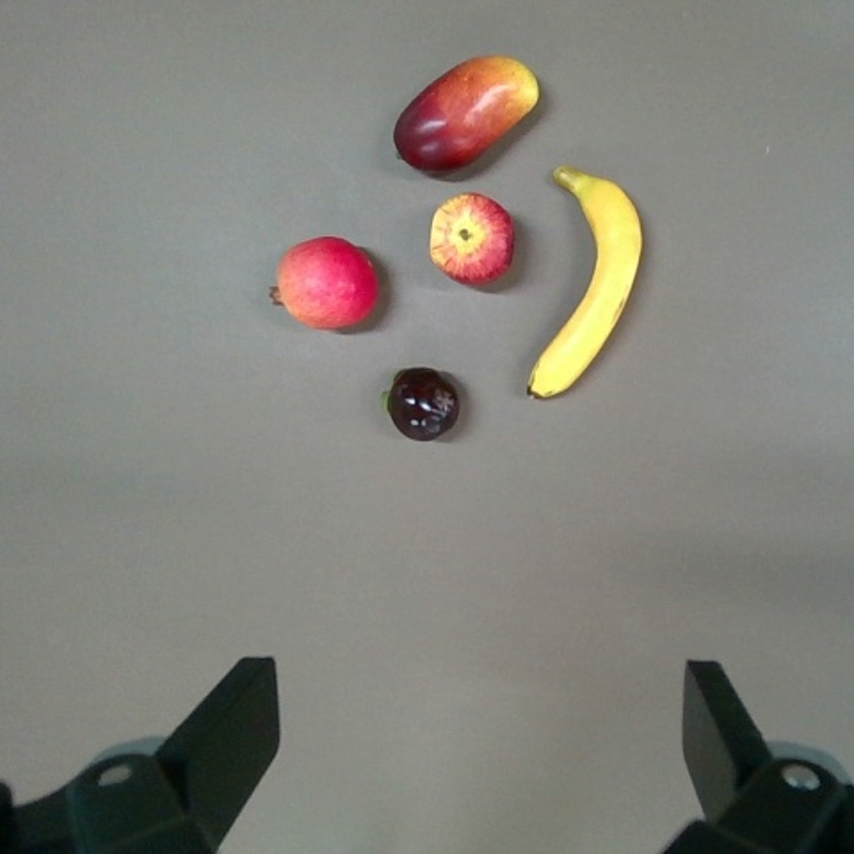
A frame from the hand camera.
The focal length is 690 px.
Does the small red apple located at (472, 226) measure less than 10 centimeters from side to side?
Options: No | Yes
Yes
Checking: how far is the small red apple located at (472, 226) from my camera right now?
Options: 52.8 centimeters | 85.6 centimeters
52.8 centimeters
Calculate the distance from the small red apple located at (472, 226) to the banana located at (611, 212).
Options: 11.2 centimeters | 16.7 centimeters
11.2 centimeters
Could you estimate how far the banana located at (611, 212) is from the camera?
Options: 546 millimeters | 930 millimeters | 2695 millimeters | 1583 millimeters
546 millimeters
